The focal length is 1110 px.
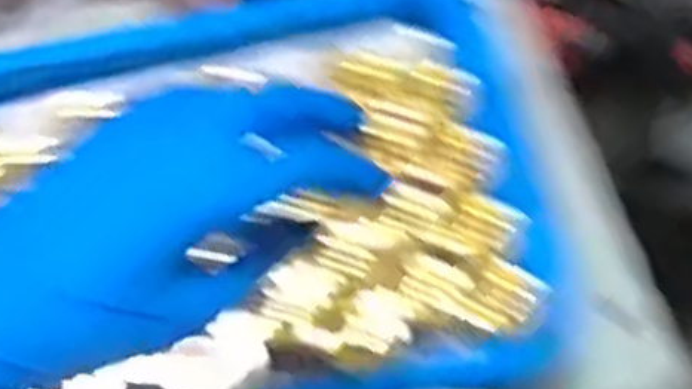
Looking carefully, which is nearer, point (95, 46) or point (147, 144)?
point (147, 144)

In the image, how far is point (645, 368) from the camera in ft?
2.272

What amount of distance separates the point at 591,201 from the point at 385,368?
8.15 inches

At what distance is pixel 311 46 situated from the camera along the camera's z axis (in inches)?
26.09

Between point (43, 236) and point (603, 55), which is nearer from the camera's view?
point (43, 236)

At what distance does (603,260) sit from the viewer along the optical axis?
0.695 metres

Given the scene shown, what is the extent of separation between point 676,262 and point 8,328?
73.3 centimetres

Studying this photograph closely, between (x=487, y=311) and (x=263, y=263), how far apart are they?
23.8 centimetres

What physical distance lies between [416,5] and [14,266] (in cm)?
37.9

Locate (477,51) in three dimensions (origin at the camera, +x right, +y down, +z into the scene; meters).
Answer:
(0.079, -0.087, 0.677)

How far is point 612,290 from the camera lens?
0.694 meters

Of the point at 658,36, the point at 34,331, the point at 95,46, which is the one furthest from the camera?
the point at 658,36

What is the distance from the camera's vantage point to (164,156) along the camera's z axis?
35.6cm

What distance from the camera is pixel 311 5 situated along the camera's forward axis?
2.157 feet

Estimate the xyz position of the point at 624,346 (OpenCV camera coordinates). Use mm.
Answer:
(172, 94, 695)

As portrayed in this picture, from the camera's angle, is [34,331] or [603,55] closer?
[34,331]

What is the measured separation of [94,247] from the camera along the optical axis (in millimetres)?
349

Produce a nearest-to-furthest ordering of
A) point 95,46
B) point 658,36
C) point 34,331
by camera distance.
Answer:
point 34,331
point 95,46
point 658,36

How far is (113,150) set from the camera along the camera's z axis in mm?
362

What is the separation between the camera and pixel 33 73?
649 mm

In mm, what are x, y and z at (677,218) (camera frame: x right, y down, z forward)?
(279, 21, 947)

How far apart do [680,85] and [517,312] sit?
355 millimetres

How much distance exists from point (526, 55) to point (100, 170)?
0.423 meters
